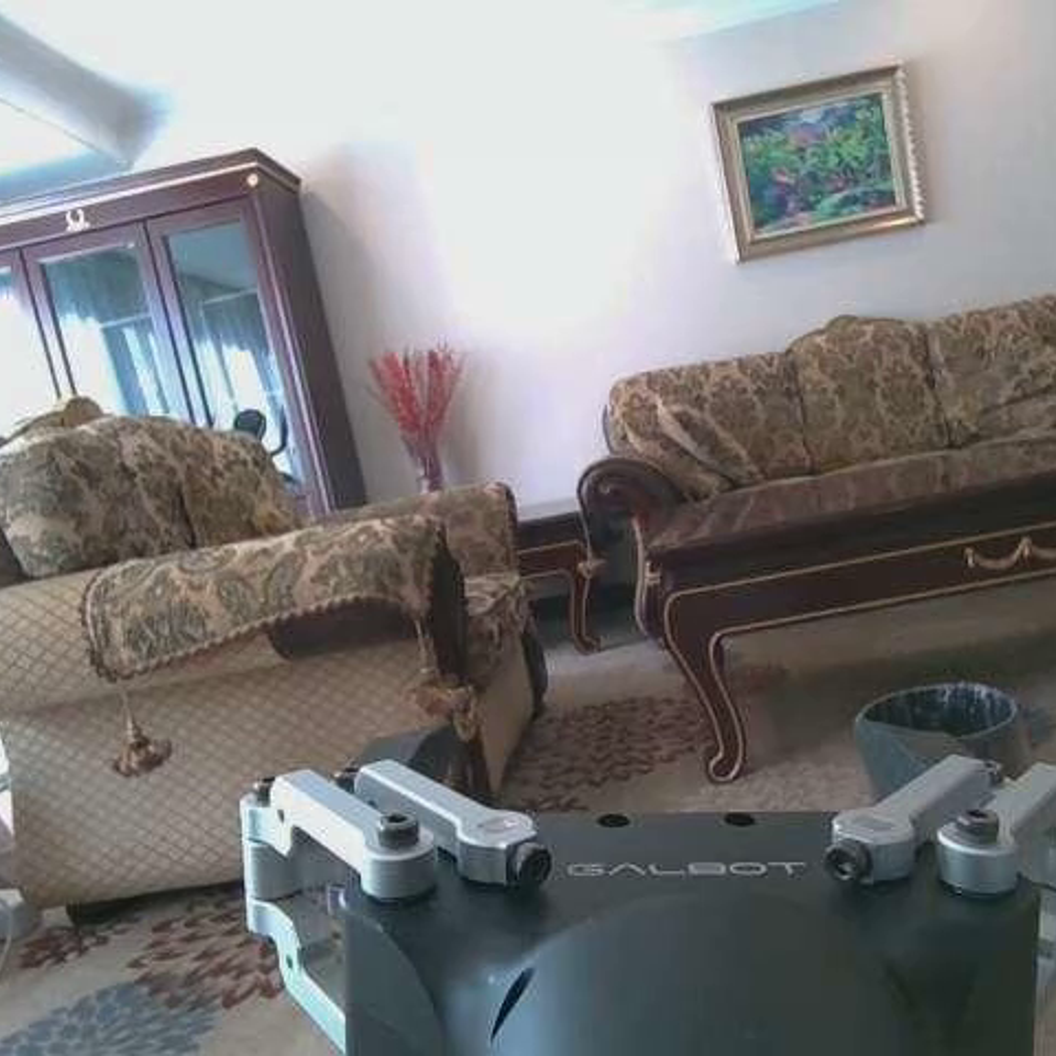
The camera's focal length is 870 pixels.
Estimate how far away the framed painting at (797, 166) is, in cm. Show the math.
Physical span: about 78.5 cm
Edge pixels: (724, 181), (914, 143)
Span in pixels = sqrt((914 - 724)^2 + (181 - 143)^2) = 194 px
Depth = focal length * physical span / span in pixels = 870 * 78.5 / 194 = 352.0 cm
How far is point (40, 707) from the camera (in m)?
1.527
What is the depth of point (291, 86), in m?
3.641
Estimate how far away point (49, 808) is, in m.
1.611
